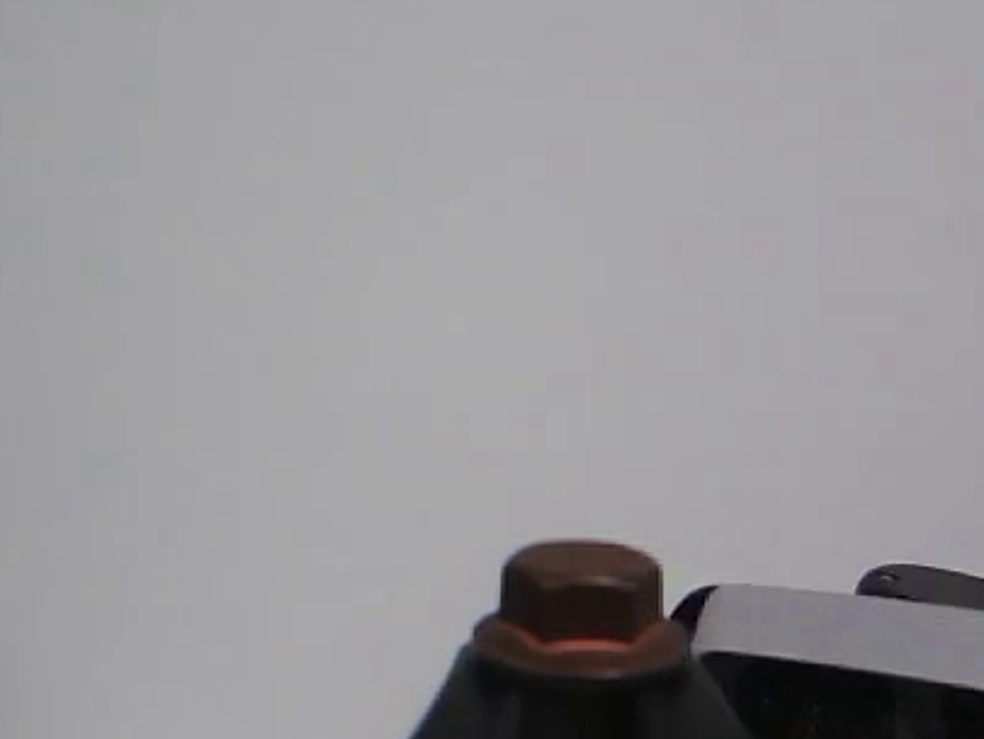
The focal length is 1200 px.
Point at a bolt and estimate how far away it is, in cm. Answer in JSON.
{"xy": [577, 594], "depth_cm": 10.8}
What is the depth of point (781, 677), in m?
0.205
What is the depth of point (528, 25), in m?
0.544
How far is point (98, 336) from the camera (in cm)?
62.4
